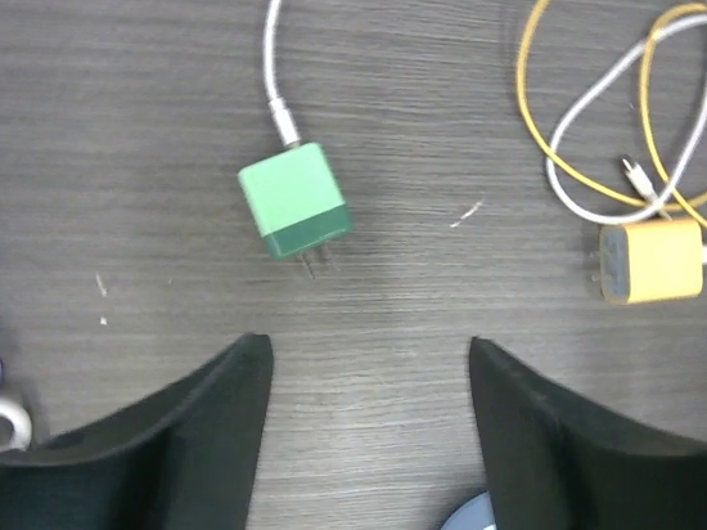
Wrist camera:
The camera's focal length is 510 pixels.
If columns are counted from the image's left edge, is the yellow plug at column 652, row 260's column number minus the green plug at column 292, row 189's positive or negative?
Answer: positive
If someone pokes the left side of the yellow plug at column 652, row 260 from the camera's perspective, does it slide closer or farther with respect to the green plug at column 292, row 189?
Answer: farther
